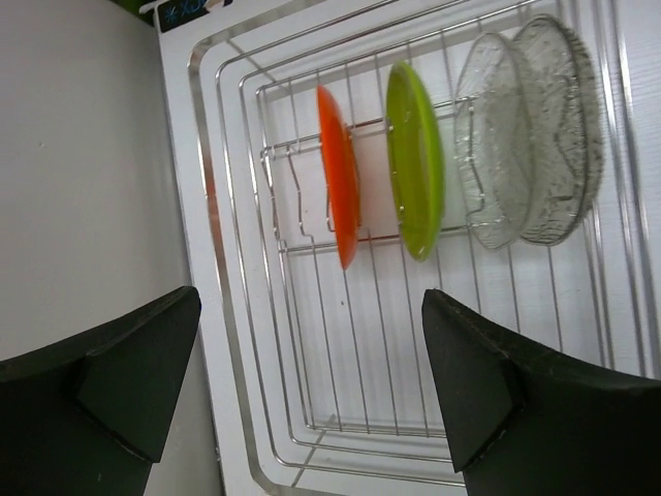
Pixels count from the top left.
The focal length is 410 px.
**Is moving the gripper left a move away from the orange-red plate near (336, 140)? (Y/N)**
Y

**If you compare how far the green plate near (414, 219) and the dish rack near (338, 398) are from the gripper's fingertips, which one is closer?**
green plate

**Moving 9 inches along the pointing direction, do the gripper's fingertips undershoot the orange-red plate near (336, 140)? (Y/N)**
N

